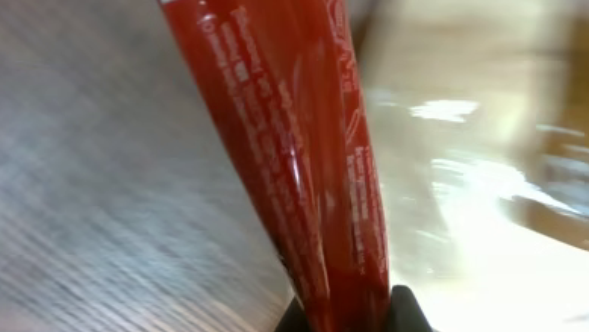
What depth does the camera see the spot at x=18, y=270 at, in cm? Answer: Approximately 15.4 centimetres.
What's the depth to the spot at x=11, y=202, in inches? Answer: Approximately 5.8 inches.
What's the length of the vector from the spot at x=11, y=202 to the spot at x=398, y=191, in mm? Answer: Approximately 111 millimetres.
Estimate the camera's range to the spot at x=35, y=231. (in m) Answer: Approximately 0.150 metres.
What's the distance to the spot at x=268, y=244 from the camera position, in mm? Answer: Approximately 155 millimetres.
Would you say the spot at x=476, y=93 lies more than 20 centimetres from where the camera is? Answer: No.
